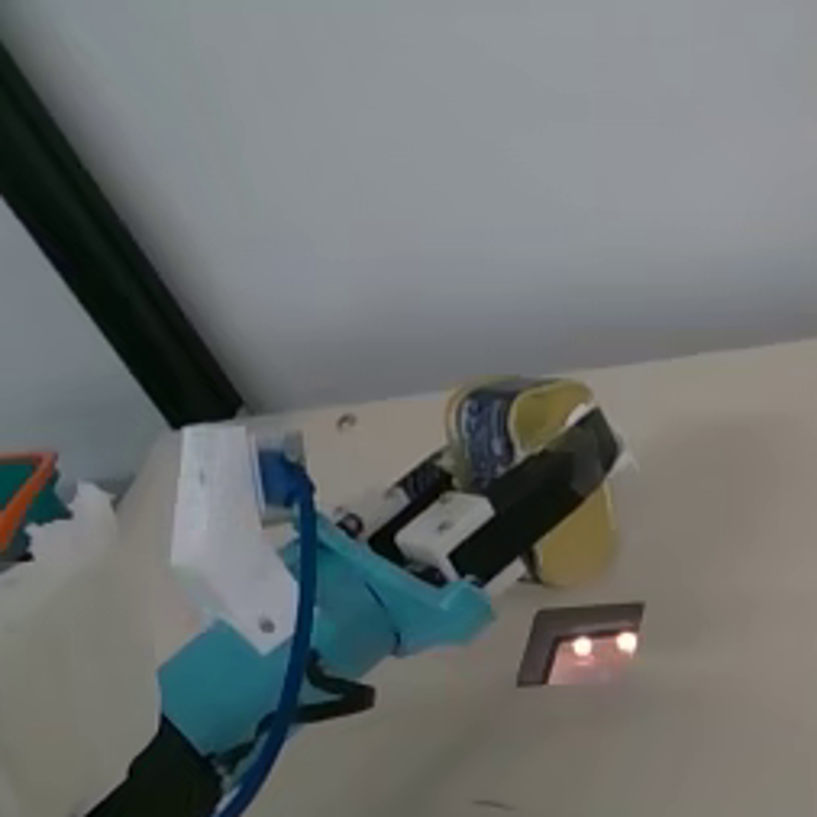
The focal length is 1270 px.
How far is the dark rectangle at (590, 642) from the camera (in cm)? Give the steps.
True span: about 5.8 cm
Endpoints: (528, 648), (637, 639)
Span in pixels = sqrt((637 - 528)^2 + (648 - 639)^2) = 109 px
Depth = focal length * true span / span in pixels = 1270 * 5.8 / 109 = 67.6 cm
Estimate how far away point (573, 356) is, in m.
0.850
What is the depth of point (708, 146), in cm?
72.6
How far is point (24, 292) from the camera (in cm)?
89.6
